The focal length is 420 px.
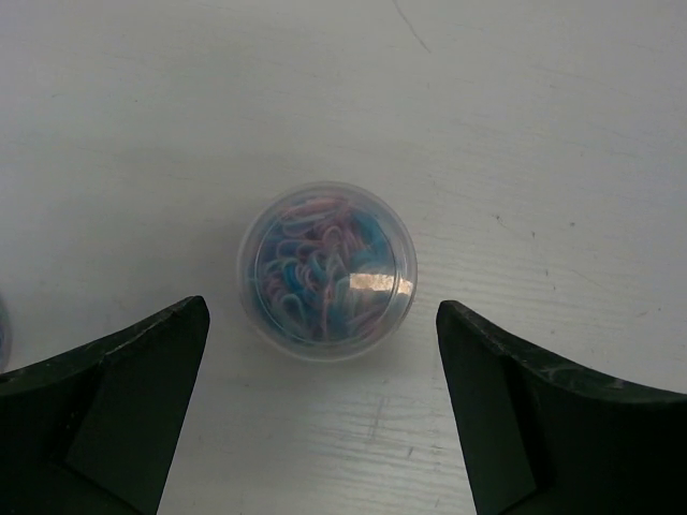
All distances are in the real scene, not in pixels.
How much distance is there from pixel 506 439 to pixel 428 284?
0.11 m

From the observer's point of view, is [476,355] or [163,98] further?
[163,98]

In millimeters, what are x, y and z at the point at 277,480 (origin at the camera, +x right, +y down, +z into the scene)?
(-25, 95, 183)

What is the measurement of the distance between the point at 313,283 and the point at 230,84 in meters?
0.11

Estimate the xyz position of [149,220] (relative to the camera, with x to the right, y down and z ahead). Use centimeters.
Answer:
(-8.1, -1.8, 18.4)

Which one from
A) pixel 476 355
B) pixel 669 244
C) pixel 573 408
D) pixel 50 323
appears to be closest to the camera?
pixel 573 408

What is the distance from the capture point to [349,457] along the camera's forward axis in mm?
185

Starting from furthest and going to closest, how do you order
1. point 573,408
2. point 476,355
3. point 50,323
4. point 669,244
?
point 669,244 > point 50,323 > point 476,355 > point 573,408

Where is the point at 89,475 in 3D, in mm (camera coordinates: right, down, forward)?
(-48, 42, 81)

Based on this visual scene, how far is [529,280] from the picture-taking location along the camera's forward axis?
0.20 meters

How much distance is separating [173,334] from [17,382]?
0.156 feet

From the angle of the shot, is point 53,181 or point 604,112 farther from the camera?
point 604,112

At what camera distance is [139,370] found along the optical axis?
0.10 m

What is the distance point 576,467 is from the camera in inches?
2.52

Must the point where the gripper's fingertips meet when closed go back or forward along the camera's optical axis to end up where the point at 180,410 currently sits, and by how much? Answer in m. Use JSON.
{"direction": "back", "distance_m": 0.022}

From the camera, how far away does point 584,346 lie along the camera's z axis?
19.6 cm

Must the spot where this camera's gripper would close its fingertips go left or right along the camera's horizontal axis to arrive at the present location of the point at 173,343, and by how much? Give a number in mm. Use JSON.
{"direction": "left", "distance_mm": 41}

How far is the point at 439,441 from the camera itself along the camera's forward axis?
189 mm

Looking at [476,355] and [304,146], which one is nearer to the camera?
[476,355]

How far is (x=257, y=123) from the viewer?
18.9 cm

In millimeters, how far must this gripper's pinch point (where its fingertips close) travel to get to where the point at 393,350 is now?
56

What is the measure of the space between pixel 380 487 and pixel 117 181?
17.8 centimetres

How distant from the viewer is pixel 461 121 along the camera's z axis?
197 mm

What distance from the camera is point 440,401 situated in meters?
0.19

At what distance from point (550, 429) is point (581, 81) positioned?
0.637 ft

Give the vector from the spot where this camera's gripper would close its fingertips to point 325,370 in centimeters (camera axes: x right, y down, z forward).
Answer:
(0.1, 3.2, 3.7)

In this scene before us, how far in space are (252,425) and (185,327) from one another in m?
0.07
